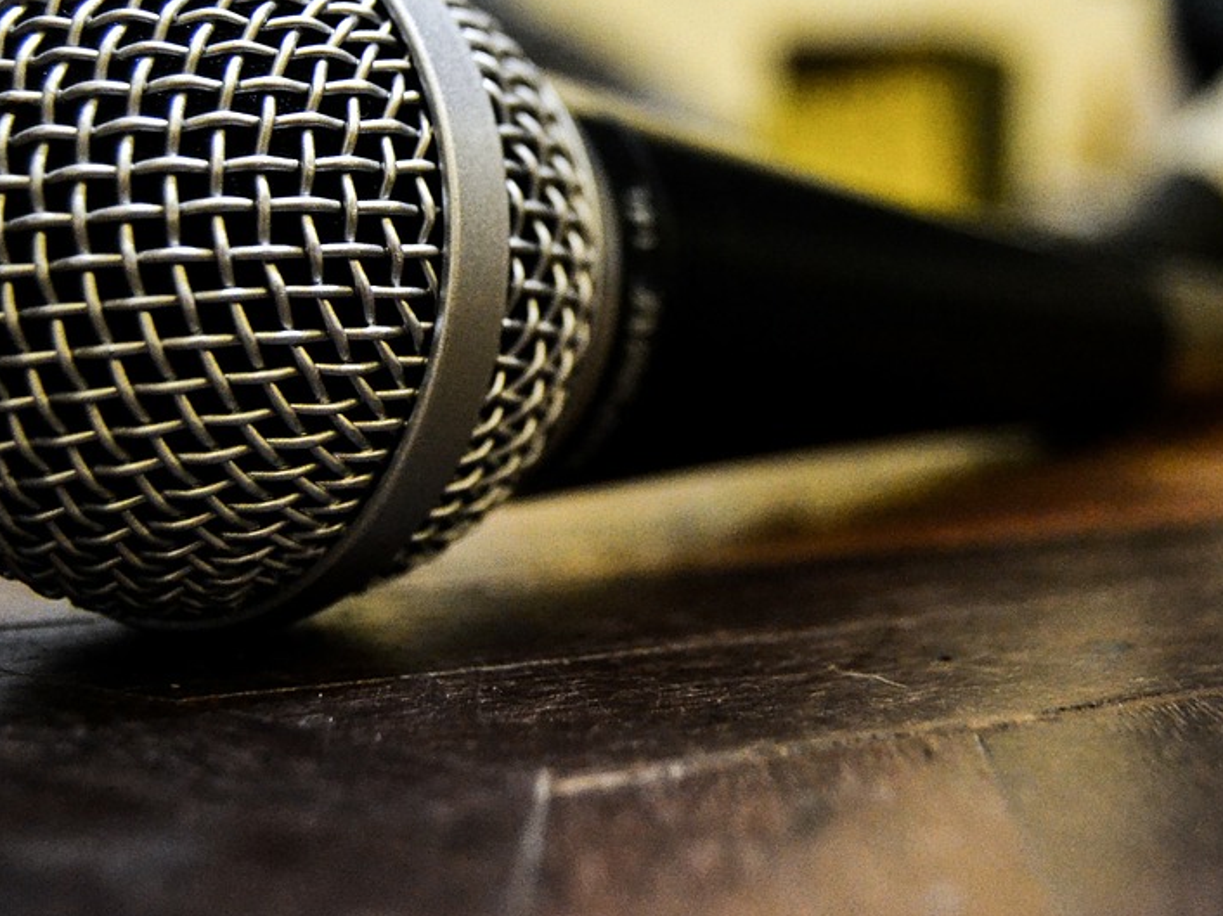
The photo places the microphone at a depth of 21.1 cm.
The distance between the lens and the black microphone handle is 28.5 cm.
